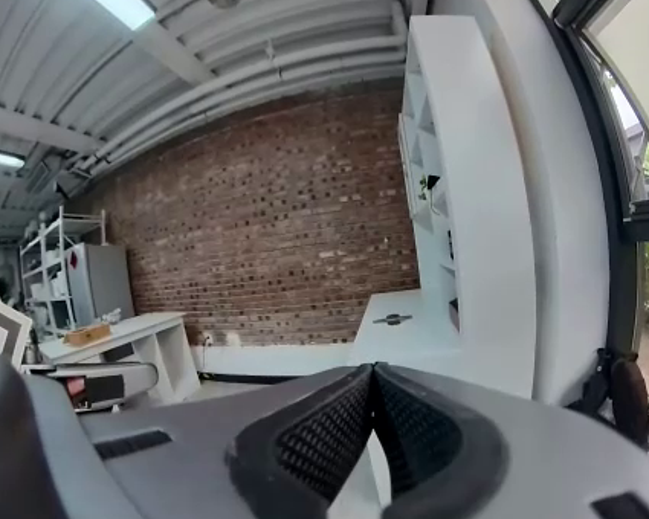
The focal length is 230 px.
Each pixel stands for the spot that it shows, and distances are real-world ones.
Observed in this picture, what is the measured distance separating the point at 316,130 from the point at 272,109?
1.624 ft

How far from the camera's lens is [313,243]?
181.6 centimetres

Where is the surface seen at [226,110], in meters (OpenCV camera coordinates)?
(-0.944, -1.326, 1.883)

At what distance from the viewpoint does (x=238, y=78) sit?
148.5 centimetres

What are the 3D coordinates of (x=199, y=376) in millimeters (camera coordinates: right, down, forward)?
(-1300, 1161, 2166)

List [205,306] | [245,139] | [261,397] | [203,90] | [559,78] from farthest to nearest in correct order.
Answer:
[205,306]
[245,139]
[203,90]
[559,78]
[261,397]

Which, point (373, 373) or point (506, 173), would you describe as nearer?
point (373, 373)

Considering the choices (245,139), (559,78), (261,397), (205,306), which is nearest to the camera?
(261,397)

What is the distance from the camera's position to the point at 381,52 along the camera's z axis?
1.302m

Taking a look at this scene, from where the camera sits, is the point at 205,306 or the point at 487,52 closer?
the point at 487,52

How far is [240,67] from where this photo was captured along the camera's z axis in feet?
5.649

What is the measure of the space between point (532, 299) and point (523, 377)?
26.6 cm

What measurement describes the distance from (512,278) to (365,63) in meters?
1.762

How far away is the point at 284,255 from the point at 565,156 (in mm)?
1815

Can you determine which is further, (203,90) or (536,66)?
(203,90)

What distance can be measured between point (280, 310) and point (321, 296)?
15.02 inches

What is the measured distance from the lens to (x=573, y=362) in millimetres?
451

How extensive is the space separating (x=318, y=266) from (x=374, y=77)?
1.647 m

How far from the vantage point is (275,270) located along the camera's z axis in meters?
1.918

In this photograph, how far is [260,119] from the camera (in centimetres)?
188.0

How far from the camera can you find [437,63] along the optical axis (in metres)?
0.526

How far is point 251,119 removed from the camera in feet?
6.246

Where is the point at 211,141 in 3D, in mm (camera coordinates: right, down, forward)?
(-1109, -1092, 2023)
